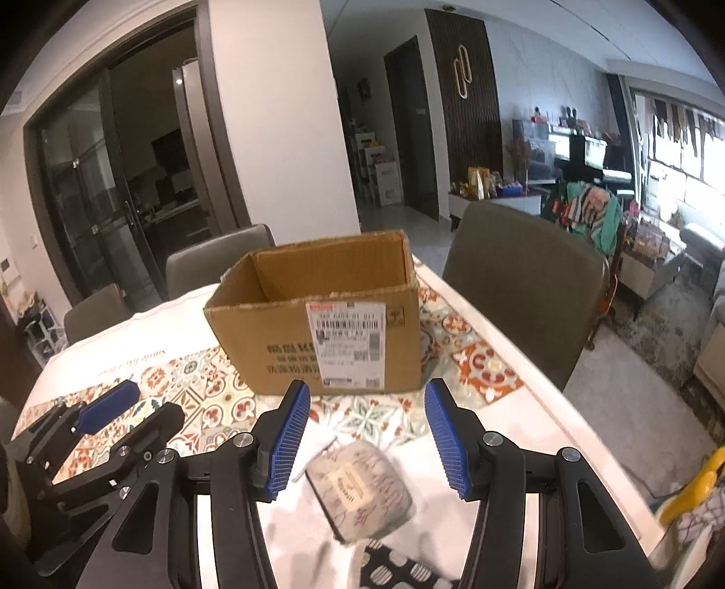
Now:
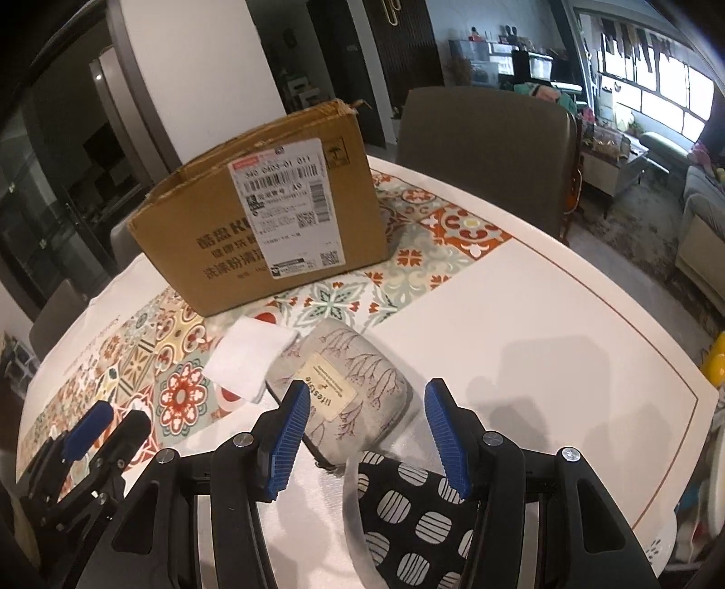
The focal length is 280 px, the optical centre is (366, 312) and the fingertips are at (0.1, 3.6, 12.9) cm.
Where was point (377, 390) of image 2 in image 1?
[388, 501]
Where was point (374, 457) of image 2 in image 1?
[376, 544]
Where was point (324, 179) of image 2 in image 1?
[382, 332]
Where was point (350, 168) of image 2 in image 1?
[404, 328]
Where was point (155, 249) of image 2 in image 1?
[227, 340]
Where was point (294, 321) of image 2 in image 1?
[334, 424]
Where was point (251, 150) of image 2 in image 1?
[327, 298]
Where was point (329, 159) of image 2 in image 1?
[389, 319]
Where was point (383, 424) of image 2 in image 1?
[386, 523]
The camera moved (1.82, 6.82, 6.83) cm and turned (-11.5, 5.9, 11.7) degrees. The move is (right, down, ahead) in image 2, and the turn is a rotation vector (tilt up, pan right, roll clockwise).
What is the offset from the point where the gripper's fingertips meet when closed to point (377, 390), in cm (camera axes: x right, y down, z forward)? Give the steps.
Match in image 1: (388, 501)
Lens distortion: too large to triangulate
Depth by eye: about 16.2 cm
Right of the camera = (x - centre x) * depth / focal length = (377 - 366) * 16.2 / 280 = 0.6 cm
Down from the camera = (y - centre y) * depth / focal length = (390 - 312) * 16.2 / 280 = 4.5 cm
Offset = (right, down, depth) - fingertips = (0.6, 4.5, 16.2) - (0.1, 3.6, 12.9) = (0.5, 0.9, 3.3) cm
Between the fingers? no
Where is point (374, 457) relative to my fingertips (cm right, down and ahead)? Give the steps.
Match in image 1: (376, 544)
Lens distortion: too large to triangulate
Depth by eye: about 12.9 cm
Right of the camera: about 0.4 cm
Down from the camera: about 7.4 cm
Offset = (right, down, depth) - fingertips = (0.4, 7.4, 12.9) - (0.1, 3.6, 12.9) = (0.3, 3.8, 0.0) cm
Between the fingers? no
